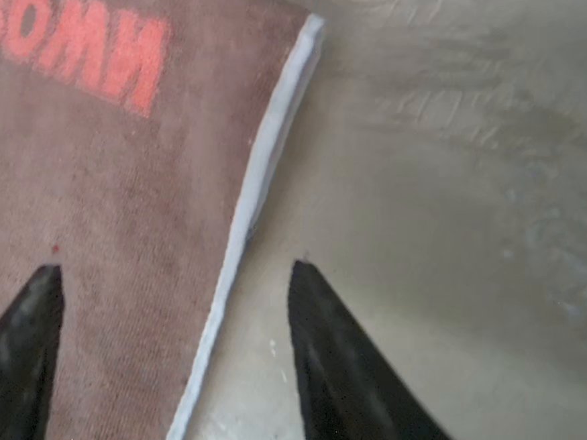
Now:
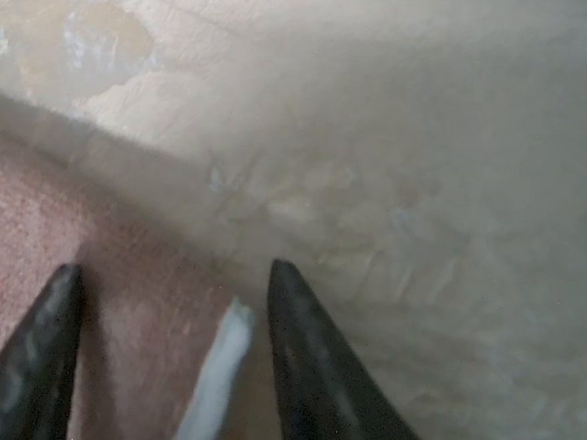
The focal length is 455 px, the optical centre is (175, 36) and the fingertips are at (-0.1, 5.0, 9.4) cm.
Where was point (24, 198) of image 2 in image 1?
out of view
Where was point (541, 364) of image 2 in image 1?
[488, 45]
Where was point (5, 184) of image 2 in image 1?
out of view
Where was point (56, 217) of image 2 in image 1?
out of view
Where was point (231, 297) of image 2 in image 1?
[312, 16]
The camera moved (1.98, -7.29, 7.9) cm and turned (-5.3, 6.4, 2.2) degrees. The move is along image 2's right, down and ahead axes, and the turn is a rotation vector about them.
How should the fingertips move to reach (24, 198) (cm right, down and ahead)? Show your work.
Same point in image 1: out of view, so can't triangulate
Depth by eye ~ 10.9 cm
Right of the camera ~ -3.6 cm
Down from the camera ~ 3.6 cm
From the fingertips = (right, down, depth) - fingertips = (-3.6, 3.6, 10.9) - (-0.1, 5.0, 9.4) = (-3.5, -1.4, 1.5) cm
Would closing now pinch that exact spot? no
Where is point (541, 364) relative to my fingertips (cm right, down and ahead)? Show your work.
Same point in image 1: (488, 45)
Lens distortion: small
With the camera's turn undone = (488, 45) rotated by (5.3, -6.4, -2.2) degrees = (418, -7)
Parallax in y = -7 - 364 = -371 px
Pixels from centre = -7 - 36 = -43 px
Depth = (focal length * move down - pixels from centre * move ahead) / parallax = (455 * (-7.29) - (-43) * 7.9) / (-371) = (-3316.95 - (-339.7)) / (-371) = -2977.25 / (-371) = 8.0 cm
Right of the camera ~ 6.5 cm
Down from the camera ~ 5.4 cm
From the fingertips = (right, down, depth) - fingertips = (6.5, 5.4, 8.0) - (-0.1, 5.0, 9.4) = (6.6, 0.4, -1.4) cm
Would closing now pinch that exact spot? no
